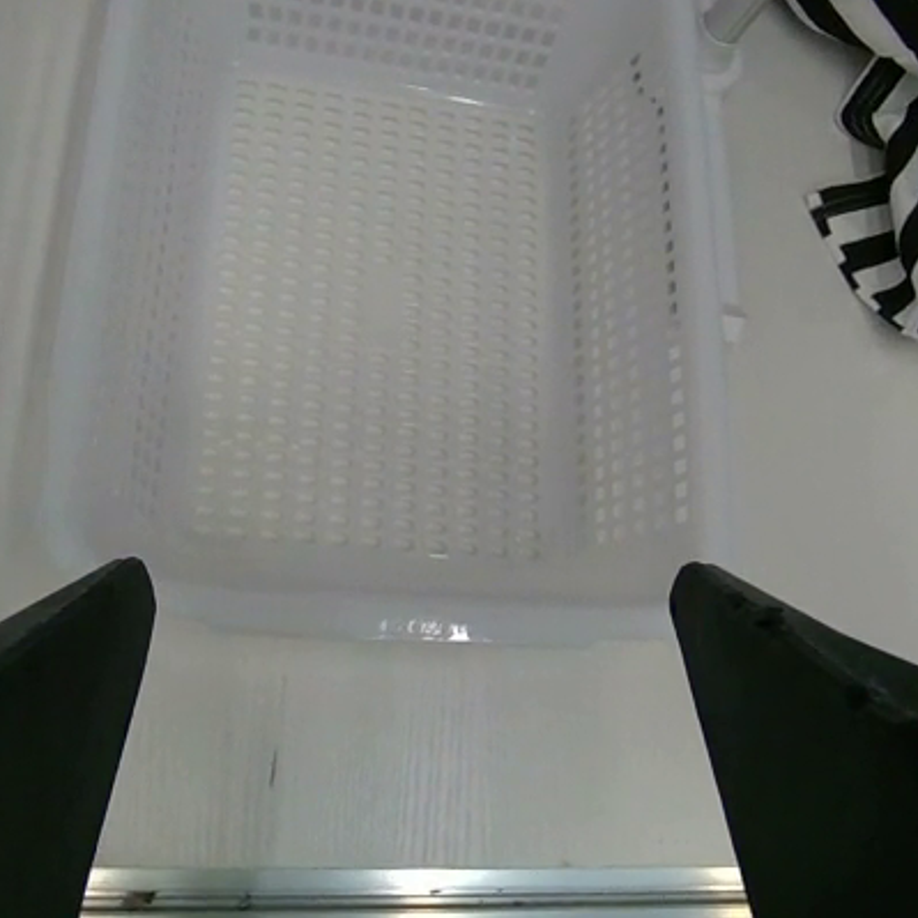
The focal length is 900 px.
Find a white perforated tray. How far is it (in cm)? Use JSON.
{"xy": [389, 378], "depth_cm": 45.4}
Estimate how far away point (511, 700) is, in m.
0.43
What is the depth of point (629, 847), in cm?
42.2
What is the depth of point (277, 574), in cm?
40.8
